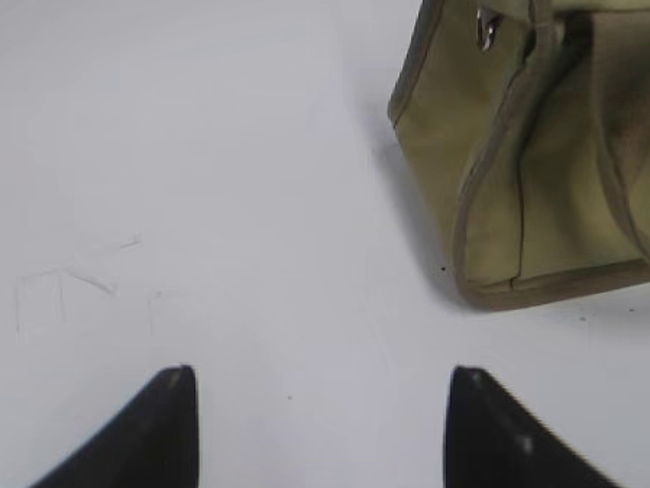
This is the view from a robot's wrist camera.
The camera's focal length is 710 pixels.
fingertip distance (the yellow bag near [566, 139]): 248 millimetres
